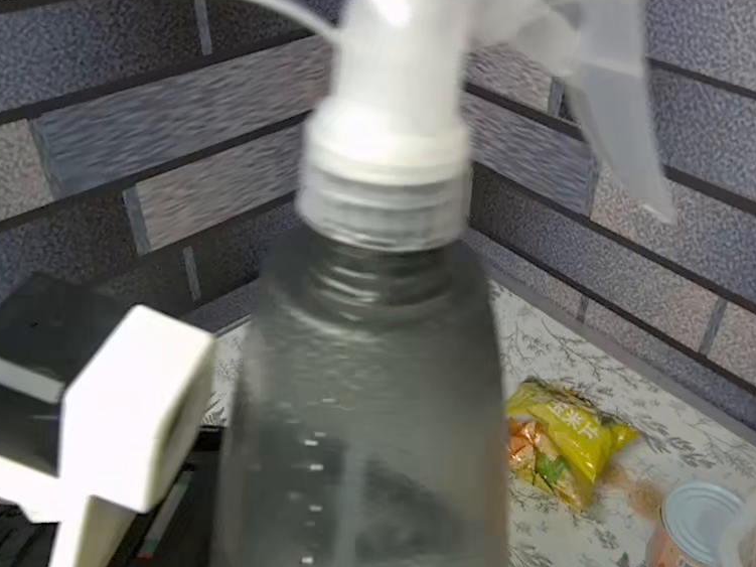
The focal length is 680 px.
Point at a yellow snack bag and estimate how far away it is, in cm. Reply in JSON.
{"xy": [565, 439], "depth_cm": 63.4}
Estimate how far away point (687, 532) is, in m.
0.540
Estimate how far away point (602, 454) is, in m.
0.633
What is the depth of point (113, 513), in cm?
16.8
